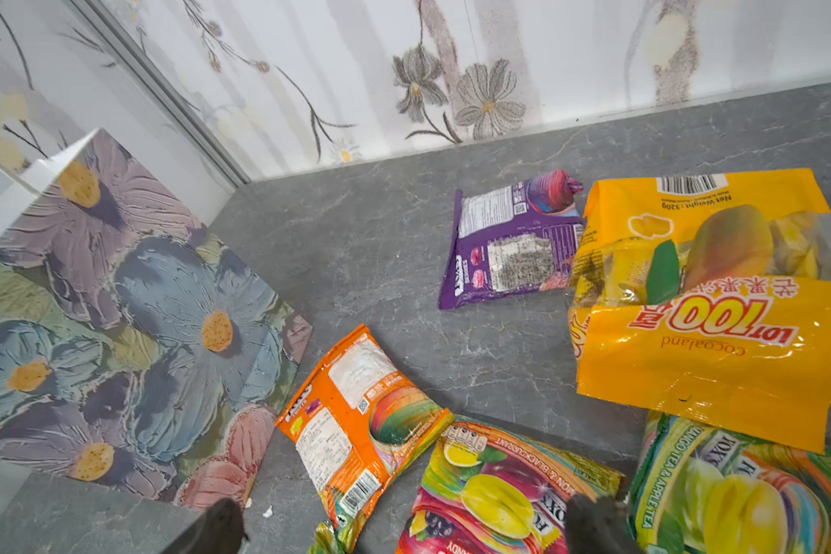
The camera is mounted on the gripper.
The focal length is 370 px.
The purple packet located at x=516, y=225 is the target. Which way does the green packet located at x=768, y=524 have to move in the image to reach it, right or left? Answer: Left
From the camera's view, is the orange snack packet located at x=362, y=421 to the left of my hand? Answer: Yep
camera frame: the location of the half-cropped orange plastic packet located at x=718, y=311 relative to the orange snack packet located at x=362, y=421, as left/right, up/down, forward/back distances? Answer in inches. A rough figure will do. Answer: Right by 9 in, up by 4 in and back by 4 in
